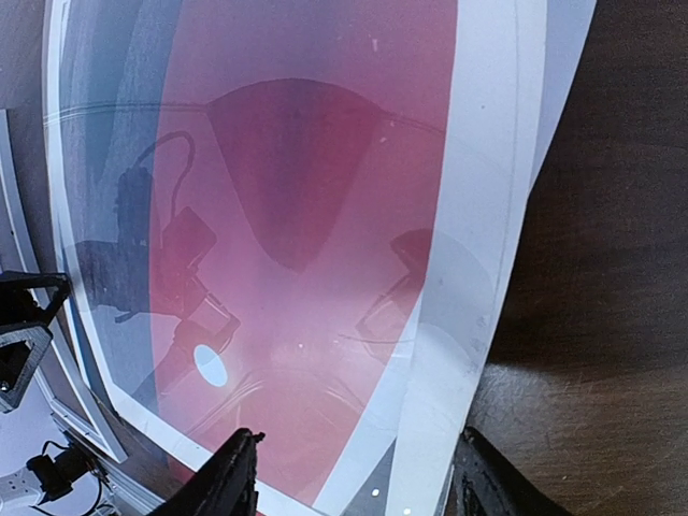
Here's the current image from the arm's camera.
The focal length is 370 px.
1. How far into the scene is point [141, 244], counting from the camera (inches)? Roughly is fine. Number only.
7
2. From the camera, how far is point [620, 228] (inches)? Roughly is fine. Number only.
3
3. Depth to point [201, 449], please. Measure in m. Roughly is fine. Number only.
0.22
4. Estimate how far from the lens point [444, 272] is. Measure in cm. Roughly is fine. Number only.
11
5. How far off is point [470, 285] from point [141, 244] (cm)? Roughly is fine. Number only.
16
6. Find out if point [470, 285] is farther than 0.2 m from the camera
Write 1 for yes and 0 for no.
0
